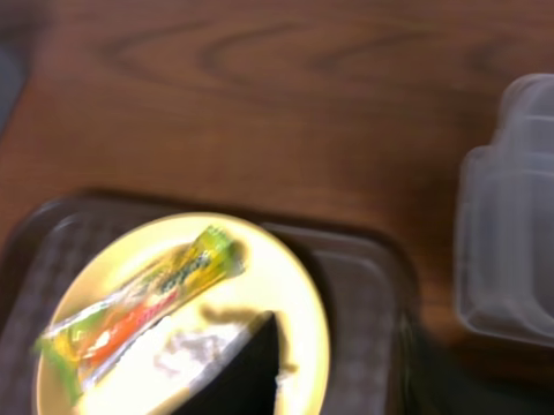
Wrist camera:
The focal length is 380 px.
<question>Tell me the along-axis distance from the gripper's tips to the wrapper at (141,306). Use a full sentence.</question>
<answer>Along where the gripper points, the separation between its tips and the wrapper at (141,306) is 13.3cm.</answer>
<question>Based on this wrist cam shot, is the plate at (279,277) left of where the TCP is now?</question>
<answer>yes</answer>
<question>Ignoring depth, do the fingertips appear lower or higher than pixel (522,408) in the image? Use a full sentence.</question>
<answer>The fingertips are higher in the image.</answer>
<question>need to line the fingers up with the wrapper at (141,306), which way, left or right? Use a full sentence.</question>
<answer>In this image, the wrapper at (141,306) sits on the gripper's left.</answer>
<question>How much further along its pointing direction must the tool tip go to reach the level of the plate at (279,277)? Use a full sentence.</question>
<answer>In the pointing direction, the distance still to close between the jaws and the plate at (279,277) is 14.4cm.</answer>
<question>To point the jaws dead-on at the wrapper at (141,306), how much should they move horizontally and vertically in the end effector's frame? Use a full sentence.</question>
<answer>The sideways and vertical offset from the gripper's axis to the wrapper at (141,306) is 13.4cm left and 9.9cm down.</answer>
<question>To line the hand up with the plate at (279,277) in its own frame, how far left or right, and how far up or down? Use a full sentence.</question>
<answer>To line the gripper up with the plate at (279,277) in its own frame, it should move 3.8cm left and 8.2cm down.</answer>
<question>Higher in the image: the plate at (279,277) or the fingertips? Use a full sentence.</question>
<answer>In the image, the plate at (279,277) appears higher than the fingertips.</answer>
